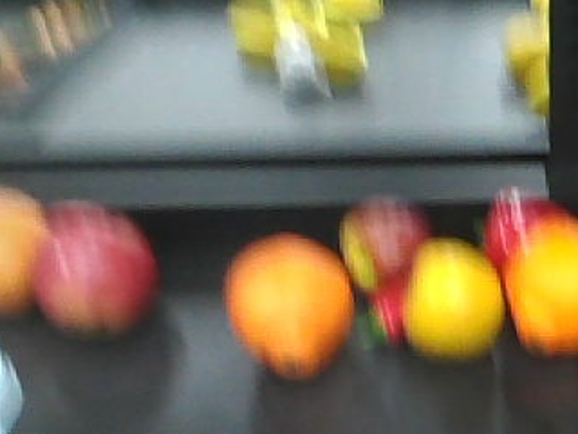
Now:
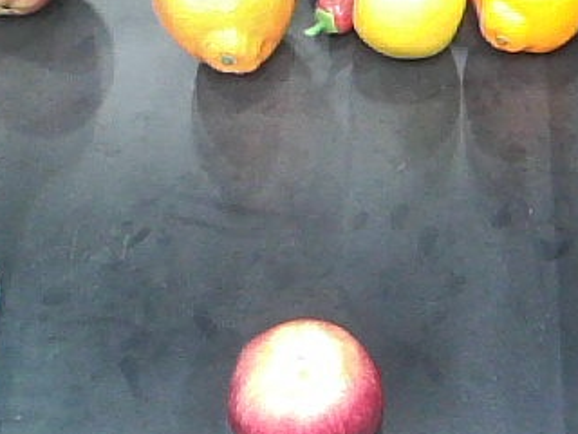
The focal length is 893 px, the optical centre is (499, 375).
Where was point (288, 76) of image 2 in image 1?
[343, 377]
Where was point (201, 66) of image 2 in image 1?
[267, 374]
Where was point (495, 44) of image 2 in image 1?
[531, 349]
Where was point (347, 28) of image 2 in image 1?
[398, 337]
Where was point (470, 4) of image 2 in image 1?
[508, 314]
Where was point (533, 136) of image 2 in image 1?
[566, 420]
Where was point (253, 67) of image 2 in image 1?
[313, 368]
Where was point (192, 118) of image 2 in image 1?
[254, 411]
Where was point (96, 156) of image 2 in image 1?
out of view
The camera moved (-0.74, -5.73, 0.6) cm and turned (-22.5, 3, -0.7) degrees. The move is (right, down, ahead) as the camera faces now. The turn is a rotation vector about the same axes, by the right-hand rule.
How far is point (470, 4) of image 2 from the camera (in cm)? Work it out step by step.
In image 1: (508, 314)
Lens distortion: small
Without the rotation = (508, 314) rotated by (22.5, -3, 0.7) degrees = (462, -69)
Parallax in y = -69 − 4 = -73 px
Pixels from centre = -69 − 375 = -444 px
Depth = (focal length × move down − pixels from centre × move ahead) ÷ parallax = (893 × (-5.73) − (-444) × 0.6) ÷ (-73) = (-5116.89 − (-266.4)) ÷ (-73) = -4850.49 ÷ (-73) = 66.4 cm
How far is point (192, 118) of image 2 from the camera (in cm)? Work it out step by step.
In image 1: (254, 411)
Lens distortion: small
Without the rotation = (254, 411) rotated by (22.5, -3, 0.7) degrees = (186, 40)
Parallax in y = 40 − 118 = -78 px
Pixels from centre = 40 − 375 = -335 px
Depth = (focal length × move down − pixels from centre × move ahead) ÷ parallax = (893 × (-5.73) − (-335) × 0.6) ÷ (-78) = (-5116.89 − (-201)) ÷ (-78) = -4915.89 ÷ (-78) = 63.0 cm
